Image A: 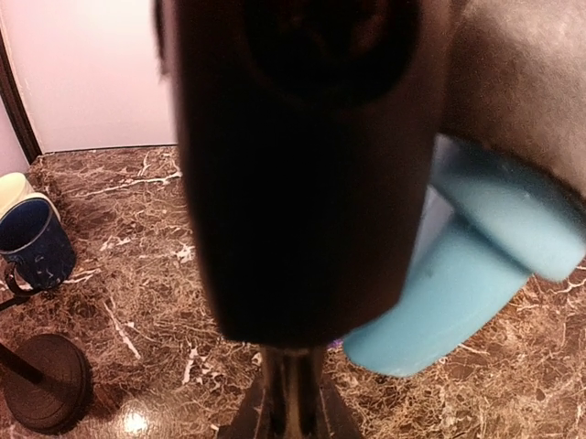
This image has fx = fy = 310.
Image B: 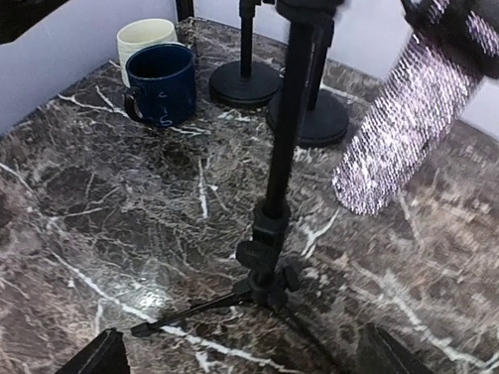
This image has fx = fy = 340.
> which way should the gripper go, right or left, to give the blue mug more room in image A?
Right.
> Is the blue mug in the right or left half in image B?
Left.
